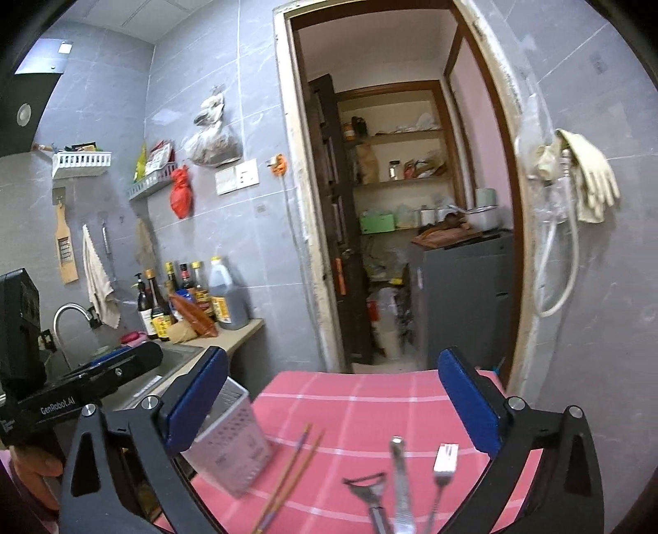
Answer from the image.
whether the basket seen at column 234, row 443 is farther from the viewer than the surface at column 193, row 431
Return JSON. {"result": true}
